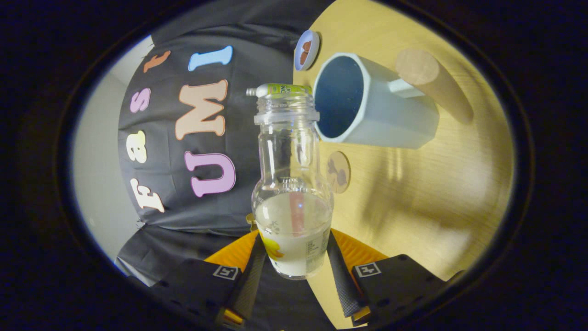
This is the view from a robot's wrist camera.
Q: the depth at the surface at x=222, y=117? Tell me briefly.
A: 65.0 centimetres, roughly.
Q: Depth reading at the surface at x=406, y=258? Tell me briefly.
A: 6.2 centimetres, roughly.
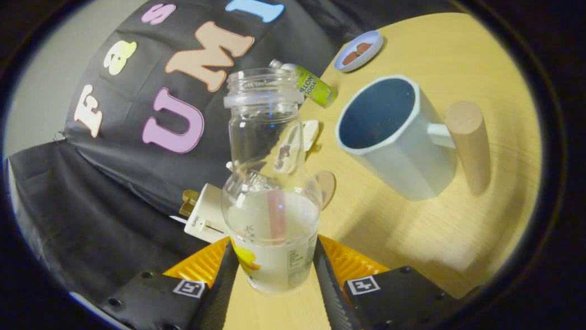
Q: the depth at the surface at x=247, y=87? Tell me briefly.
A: 8.0 centimetres, roughly.
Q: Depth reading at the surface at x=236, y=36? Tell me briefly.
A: 58.6 centimetres, roughly.
